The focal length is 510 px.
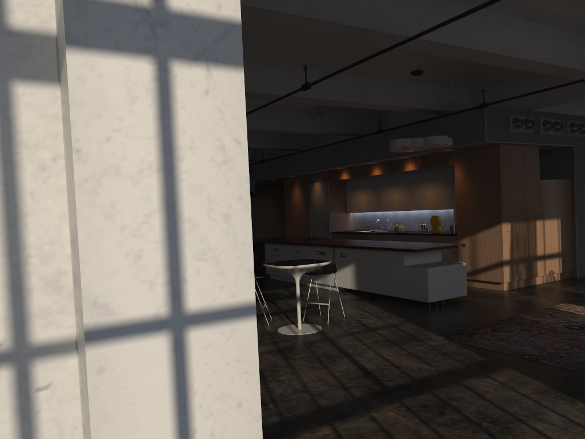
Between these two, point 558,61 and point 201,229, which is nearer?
point 201,229

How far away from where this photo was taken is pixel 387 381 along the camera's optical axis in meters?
4.80

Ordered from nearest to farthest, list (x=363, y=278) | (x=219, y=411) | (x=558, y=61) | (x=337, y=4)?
(x=219, y=411)
(x=337, y=4)
(x=558, y=61)
(x=363, y=278)

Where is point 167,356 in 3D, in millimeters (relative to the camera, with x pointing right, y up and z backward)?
(-339, -292, -1168)

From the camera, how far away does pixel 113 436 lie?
1106 mm

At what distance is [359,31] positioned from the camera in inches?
204

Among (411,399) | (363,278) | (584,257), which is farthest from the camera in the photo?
(584,257)

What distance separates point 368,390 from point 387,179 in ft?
28.4

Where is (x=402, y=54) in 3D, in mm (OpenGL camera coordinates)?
(1344, 2686, -7701)

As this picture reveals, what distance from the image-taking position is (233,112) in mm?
1251

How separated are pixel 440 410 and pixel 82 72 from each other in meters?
3.79

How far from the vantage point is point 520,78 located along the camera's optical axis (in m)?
9.38

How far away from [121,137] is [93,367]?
1.64 ft

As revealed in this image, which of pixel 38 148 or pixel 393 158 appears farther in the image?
pixel 393 158

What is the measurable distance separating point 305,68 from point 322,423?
4658mm

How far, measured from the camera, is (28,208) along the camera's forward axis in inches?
44.6

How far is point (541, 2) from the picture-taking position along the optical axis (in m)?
5.95

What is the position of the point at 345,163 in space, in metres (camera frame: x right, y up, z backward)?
(0.78, 1.65, -12.37)

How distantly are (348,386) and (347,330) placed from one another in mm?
2196

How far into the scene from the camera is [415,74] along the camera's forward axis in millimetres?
8710

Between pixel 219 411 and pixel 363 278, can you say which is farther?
pixel 363 278

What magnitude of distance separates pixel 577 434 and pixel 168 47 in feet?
12.2

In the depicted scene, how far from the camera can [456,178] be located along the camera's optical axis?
33.1 ft
